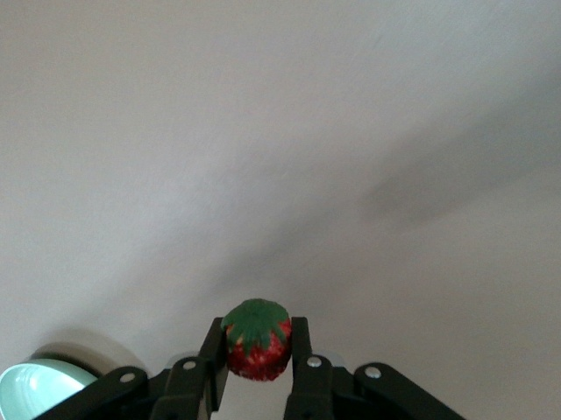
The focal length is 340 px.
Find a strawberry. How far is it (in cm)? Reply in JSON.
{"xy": [258, 339], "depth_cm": 13.7}
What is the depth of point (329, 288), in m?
0.269
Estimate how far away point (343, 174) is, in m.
0.236
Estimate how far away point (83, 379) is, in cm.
35.0
